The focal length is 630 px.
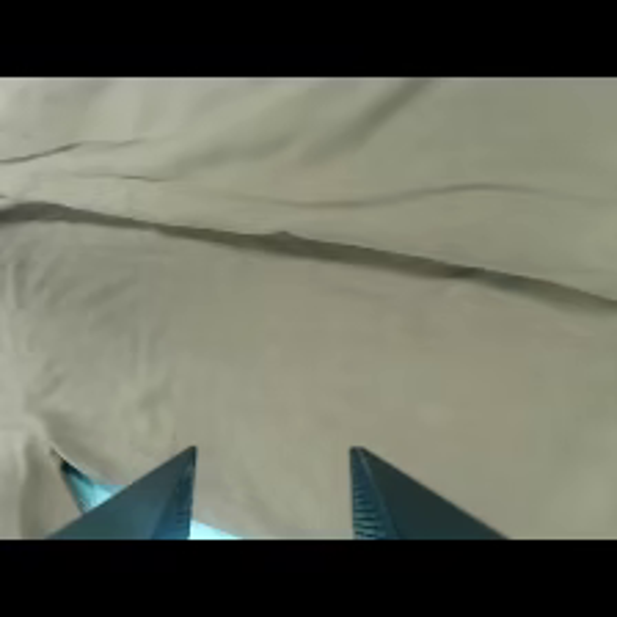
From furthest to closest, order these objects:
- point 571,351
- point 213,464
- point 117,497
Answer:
1. point 213,464
2. point 571,351
3. point 117,497

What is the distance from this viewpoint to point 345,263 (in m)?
0.381

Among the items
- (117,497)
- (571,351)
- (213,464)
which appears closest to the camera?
(117,497)

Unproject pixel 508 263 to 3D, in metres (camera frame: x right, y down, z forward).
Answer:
(0.125, -0.041, 0.328)

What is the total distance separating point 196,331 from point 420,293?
0.167 metres

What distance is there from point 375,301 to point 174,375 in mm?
169

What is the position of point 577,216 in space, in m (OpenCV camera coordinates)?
(0.151, -0.062, 0.309)

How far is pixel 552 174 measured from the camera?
314 mm

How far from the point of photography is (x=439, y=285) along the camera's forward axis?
0.350 meters

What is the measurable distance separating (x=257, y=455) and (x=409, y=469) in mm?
108

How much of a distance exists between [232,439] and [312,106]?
0.734 ft

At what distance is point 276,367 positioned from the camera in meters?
0.412

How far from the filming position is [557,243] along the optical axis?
31.4cm

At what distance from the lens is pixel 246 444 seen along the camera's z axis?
430 millimetres

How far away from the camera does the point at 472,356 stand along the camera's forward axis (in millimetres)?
339

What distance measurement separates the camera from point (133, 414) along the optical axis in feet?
1.612

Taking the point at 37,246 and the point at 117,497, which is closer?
the point at 117,497

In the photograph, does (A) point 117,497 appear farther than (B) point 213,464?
No

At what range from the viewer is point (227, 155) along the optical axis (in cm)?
42.5

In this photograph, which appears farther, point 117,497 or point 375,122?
point 375,122

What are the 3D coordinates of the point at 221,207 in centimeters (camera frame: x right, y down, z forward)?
(-3.2, -9.3, 43.3)

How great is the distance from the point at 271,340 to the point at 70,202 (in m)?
0.228

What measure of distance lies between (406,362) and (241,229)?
0.474ft
